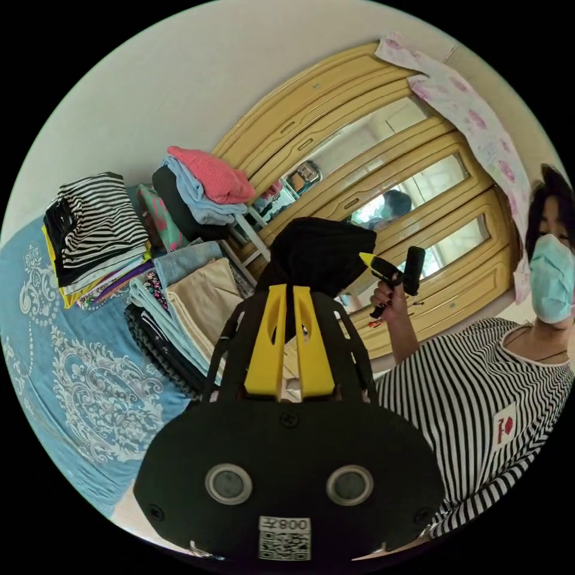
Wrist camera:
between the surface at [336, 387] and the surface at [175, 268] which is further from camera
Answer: the surface at [175, 268]
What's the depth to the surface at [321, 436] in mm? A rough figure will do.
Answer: approximately 41 mm
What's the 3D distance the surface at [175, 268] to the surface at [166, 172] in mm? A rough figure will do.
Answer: approximately 572 mm
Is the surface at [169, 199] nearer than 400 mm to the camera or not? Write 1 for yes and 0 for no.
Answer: 0
